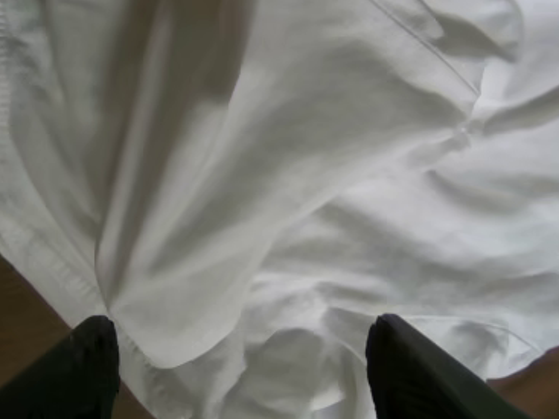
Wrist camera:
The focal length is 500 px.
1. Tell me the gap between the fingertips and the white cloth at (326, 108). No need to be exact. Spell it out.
nine centimetres
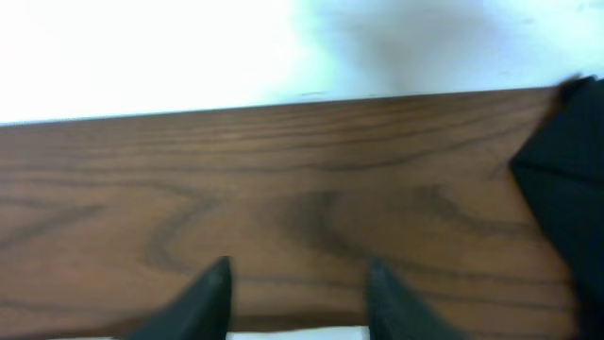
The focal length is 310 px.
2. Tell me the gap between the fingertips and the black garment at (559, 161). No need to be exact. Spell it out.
eighteen centimetres
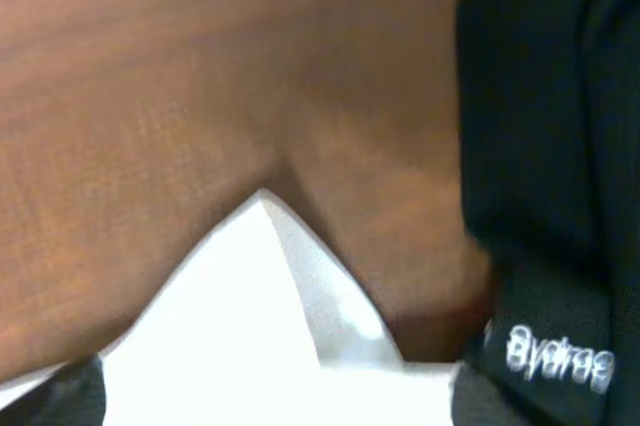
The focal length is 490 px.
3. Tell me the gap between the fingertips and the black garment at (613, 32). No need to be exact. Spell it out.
thirteen centimetres
